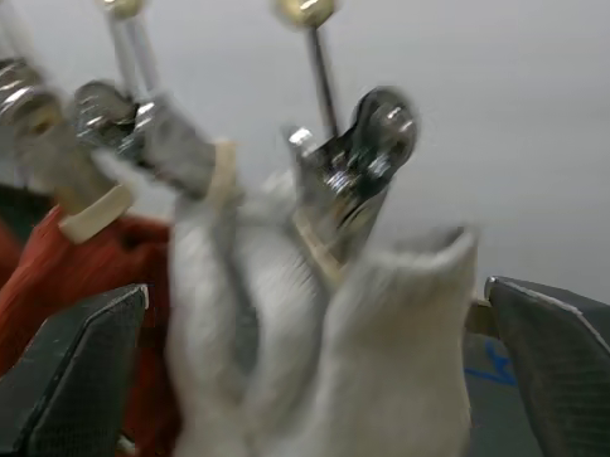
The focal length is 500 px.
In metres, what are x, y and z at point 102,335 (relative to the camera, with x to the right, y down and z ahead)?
(-0.032, 0.017, 0.076)

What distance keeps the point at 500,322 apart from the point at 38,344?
87 millimetres

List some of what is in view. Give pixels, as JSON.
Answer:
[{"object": "grey socks", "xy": [314, 372]}]

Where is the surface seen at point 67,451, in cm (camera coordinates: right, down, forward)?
(-3.2, 3.0, 6.4)

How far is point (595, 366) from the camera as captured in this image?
7.2 centimetres

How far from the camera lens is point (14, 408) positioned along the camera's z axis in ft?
0.198

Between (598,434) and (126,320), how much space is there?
0.077m

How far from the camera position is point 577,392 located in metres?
0.076

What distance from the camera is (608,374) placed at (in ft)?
0.227

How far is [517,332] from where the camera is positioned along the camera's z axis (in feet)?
0.319

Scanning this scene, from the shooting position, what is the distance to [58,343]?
70mm

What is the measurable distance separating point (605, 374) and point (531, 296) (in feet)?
0.081

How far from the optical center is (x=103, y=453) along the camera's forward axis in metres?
0.074

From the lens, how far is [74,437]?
6.7 cm
